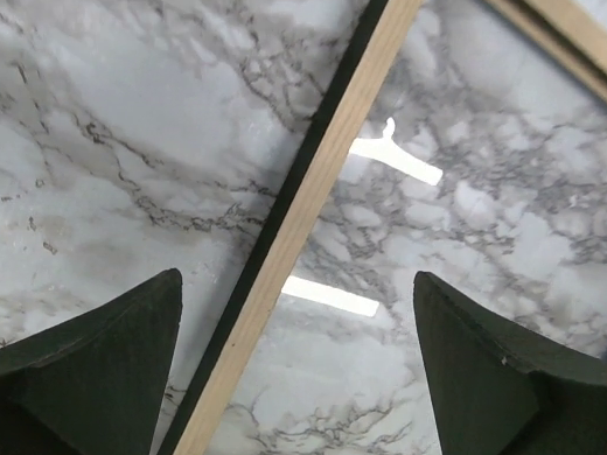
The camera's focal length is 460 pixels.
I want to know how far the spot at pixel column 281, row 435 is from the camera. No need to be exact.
0.27 meters
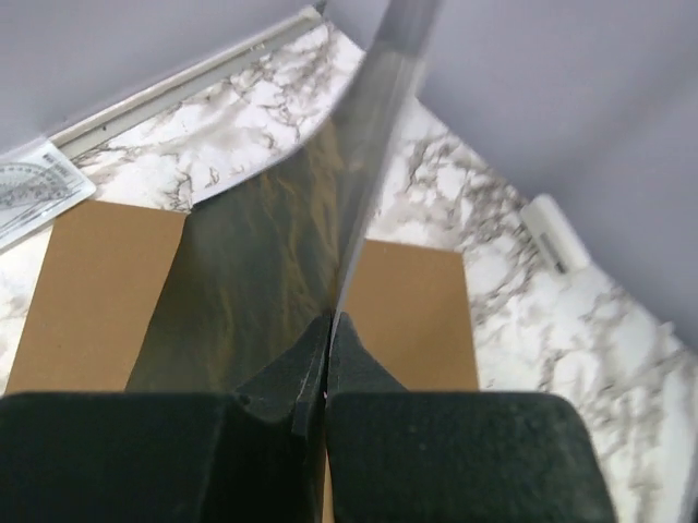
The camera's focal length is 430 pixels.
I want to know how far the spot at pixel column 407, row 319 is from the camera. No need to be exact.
0.44 meters
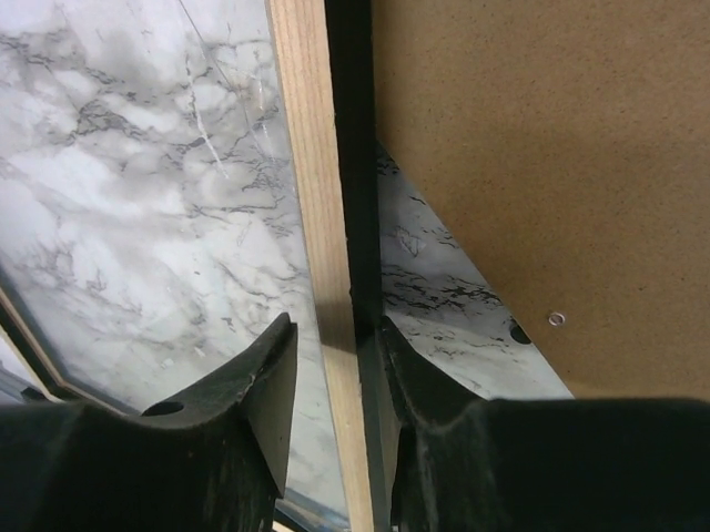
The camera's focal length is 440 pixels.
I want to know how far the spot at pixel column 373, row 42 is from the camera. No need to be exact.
0.11 meters
